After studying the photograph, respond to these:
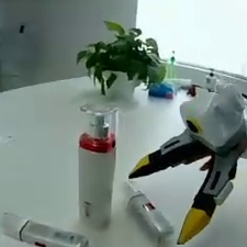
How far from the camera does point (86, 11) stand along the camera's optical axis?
2704mm

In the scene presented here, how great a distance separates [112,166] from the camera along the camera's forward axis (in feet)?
0.938

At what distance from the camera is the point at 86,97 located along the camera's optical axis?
106.3 cm

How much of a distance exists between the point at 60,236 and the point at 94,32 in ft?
9.236

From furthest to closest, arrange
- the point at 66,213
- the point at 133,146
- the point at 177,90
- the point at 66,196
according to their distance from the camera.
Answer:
the point at 177,90, the point at 133,146, the point at 66,196, the point at 66,213

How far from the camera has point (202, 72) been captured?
7.553 feet

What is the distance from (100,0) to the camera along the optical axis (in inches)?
102.31

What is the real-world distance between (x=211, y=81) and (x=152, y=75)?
64.8 cm

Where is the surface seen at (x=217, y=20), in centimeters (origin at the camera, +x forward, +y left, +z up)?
(214.6, -98.8, 113.0)

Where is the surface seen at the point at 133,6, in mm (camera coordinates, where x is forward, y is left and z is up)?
(2466, -133, 1383)

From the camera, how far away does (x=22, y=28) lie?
10.373ft

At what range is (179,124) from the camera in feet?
2.645

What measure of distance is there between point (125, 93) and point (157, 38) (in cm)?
170.1

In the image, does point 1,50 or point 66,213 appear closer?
point 66,213

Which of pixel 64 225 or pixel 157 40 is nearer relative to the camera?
pixel 64 225

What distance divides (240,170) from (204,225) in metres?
0.325

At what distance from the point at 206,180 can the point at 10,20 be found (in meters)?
3.946

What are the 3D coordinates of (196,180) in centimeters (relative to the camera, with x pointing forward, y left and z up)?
(45.2, -15.3, -11.2)

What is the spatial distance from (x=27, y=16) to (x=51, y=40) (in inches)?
26.19

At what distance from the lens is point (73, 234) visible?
0.818ft

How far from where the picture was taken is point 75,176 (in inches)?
16.69

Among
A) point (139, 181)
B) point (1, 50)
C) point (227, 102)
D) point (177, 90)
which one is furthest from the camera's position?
point (1, 50)

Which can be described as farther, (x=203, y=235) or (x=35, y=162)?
(x=35, y=162)
